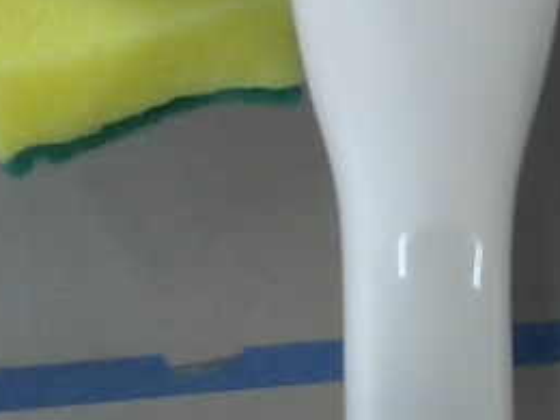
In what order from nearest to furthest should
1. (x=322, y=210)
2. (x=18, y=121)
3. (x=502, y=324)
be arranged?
(x=502, y=324)
(x=18, y=121)
(x=322, y=210)

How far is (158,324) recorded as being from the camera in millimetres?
213

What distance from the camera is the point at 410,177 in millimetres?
135

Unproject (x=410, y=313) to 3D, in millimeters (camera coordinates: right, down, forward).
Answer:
(18, 14, 135)

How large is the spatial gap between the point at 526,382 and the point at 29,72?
12.4 cm

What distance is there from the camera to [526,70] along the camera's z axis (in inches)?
5.41

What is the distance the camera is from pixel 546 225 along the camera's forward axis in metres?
0.207

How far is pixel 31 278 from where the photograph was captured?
0.210 meters

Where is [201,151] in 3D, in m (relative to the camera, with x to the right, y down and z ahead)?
(-0.016, -0.012, 0.203)

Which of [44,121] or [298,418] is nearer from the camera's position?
[44,121]

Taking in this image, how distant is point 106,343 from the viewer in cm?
21.4

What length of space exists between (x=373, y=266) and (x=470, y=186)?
17mm

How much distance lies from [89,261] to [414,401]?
96 millimetres

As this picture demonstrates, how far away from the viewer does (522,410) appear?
21.9 centimetres

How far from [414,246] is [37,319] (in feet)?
0.345

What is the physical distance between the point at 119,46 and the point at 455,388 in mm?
78

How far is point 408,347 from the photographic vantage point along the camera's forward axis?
0.135 metres

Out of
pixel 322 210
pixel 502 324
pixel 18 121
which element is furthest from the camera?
pixel 322 210

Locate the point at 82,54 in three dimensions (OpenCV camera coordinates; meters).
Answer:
(-0.032, -0.025, 0.166)

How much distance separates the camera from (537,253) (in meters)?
0.209

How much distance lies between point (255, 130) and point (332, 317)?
1.72 inches

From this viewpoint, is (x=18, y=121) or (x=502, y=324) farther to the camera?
(x=18, y=121)
